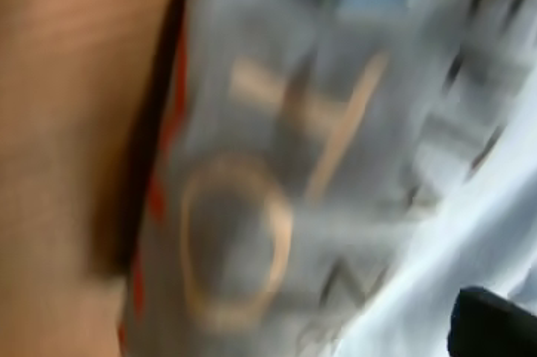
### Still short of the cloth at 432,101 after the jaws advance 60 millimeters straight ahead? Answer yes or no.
No.

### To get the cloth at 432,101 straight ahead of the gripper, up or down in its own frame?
Up.

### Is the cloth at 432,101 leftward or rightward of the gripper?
Right.

